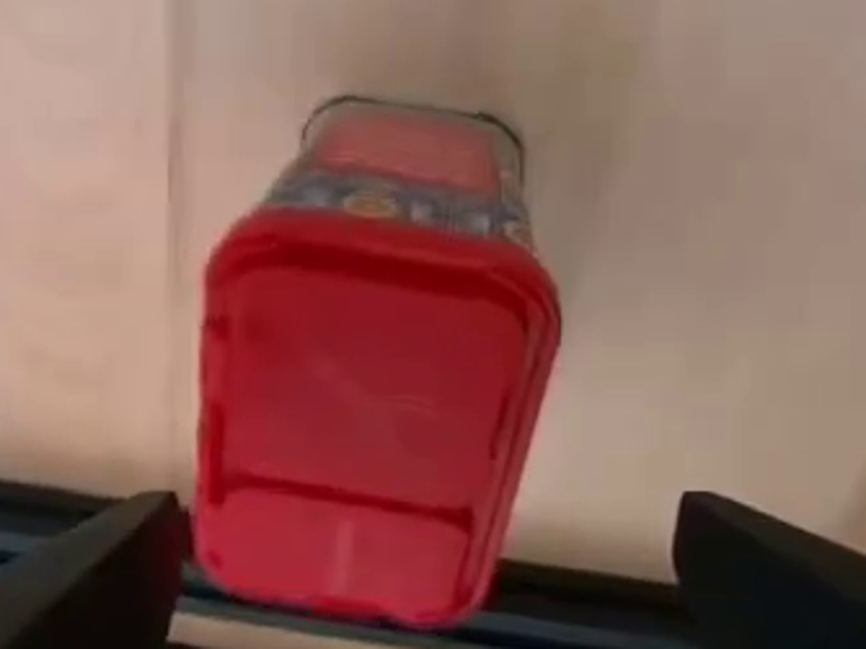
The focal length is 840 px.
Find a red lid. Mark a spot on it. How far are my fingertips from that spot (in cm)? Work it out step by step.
Where the fingertips would meet: pixel (438, 532), depth: about 11.0 cm
Red lid: pixel (381, 321), depth: about 10.8 cm
Ahead = object depth - fingertip depth = 10.8 - 11.0 = -0.2 cm
Right of the fingertips: about -0.7 cm
Down from the fingertips: about -2.7 cm
Total distance = sqrt(ahead^2 + right^2 + down^2) = sqrt((-0.2)^2 + (-0.7)^2 + (-2.7)^2) = 2.8 cm
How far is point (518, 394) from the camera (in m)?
0.11
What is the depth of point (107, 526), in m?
0.09
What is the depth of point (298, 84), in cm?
17.3
